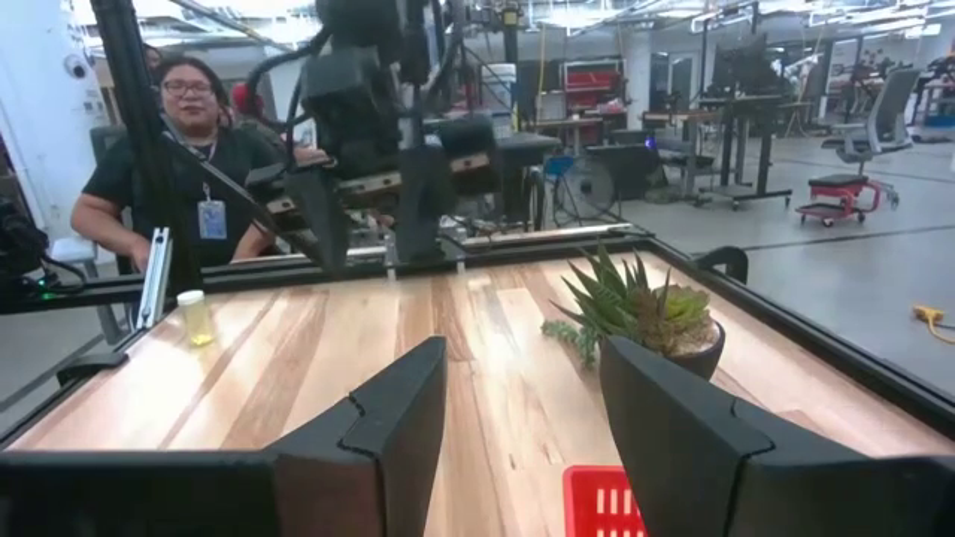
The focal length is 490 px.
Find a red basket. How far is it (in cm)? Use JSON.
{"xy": [602, 509], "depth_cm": 26.1}
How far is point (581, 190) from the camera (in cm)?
387.0
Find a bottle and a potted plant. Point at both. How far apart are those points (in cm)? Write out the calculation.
Bottle: at (190, 299), depth ≈ 57.7 cm
Potted plant: at (658, 315), depth ≈ 37.6 cm
Difference across the image ≈ 48.5 cm
Depth difference = 57.7 − 37.6 = 20.1 cm
Total distance = √(difference across the image² + depth difference²) = √(48.5² + 20.1²) = 52.5 cm
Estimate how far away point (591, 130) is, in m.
4.151
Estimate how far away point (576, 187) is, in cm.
385.3
